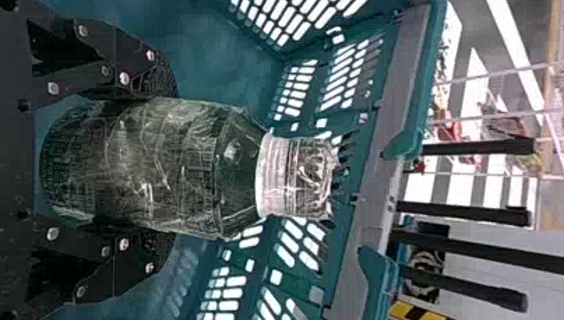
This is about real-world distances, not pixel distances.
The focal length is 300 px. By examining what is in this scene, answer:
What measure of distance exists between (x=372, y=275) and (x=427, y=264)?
1871 mm

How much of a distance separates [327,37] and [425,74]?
167mm

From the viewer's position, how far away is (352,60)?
34.2 centimetres

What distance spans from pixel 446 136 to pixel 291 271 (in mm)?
1821

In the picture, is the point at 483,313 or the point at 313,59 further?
the point at 483,313

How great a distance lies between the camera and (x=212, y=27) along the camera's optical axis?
39.8 centimetres

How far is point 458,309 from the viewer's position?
1.618 metres

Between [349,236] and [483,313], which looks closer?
[349,236]

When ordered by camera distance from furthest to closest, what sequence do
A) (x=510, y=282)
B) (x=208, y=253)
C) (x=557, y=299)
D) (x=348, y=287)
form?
(x=510, y=282), (x=557, y=299), (x=208, y=253), (x=348, y=287)

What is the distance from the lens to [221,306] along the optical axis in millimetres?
347

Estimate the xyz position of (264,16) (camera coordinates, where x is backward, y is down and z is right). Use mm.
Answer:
(-394, -187, -23)

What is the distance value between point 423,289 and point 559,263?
3.567 ft

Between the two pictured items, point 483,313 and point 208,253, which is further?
point 483,313

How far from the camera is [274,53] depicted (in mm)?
450

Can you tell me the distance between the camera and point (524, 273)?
1.489 m

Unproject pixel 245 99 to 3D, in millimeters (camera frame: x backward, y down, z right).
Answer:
(-430, -85, -52)

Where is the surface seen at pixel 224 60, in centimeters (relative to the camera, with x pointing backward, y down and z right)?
(-40.8, -13.3, -7.8)

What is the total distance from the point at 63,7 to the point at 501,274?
1994 mm

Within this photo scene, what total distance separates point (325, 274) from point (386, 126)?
13.9 cm

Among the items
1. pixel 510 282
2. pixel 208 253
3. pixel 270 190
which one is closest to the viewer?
pixel 270 190

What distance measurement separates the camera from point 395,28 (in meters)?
0.310

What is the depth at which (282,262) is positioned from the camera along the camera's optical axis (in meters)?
0.297

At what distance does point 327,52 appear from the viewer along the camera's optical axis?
39.2cm
